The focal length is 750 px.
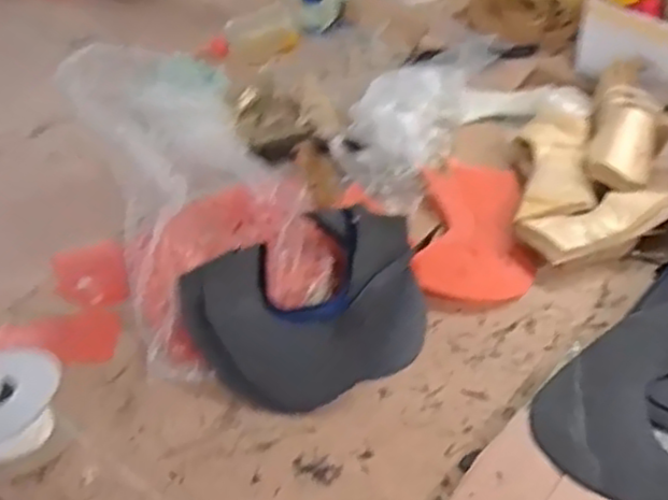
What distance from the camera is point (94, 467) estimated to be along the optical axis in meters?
0.60

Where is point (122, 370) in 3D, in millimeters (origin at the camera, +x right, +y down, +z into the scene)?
(-174, 102, 664)

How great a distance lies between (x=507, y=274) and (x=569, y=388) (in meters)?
0.17

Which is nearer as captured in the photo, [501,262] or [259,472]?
[259,472]

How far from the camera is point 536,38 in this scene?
3.205 ft

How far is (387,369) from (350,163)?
281mm

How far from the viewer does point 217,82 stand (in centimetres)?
98.0

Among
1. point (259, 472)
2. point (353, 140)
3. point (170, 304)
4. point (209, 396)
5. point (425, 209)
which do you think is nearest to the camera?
point (259, 472)

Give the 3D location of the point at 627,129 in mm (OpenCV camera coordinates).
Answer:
(295, -122, 728)

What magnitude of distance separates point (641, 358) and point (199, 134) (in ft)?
1.65

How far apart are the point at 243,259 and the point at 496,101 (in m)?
0.40

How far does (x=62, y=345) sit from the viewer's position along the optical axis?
732 millimetres

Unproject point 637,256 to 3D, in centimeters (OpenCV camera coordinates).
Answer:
(29.0, 0.6, 68.7)

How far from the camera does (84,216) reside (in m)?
0.95

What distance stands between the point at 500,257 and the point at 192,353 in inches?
11.61

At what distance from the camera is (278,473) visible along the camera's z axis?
56.6cm

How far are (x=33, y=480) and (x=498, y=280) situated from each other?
1.353 ft

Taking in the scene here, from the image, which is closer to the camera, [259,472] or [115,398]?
[259,472]

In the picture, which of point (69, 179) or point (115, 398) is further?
point (69, 179)

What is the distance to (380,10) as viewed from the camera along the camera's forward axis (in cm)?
107.7

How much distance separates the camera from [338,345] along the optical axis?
0.63 m

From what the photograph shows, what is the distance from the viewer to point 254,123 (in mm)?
949

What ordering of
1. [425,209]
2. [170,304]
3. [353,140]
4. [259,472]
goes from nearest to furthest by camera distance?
[259,472], [170,304], [425,209], [353,140]
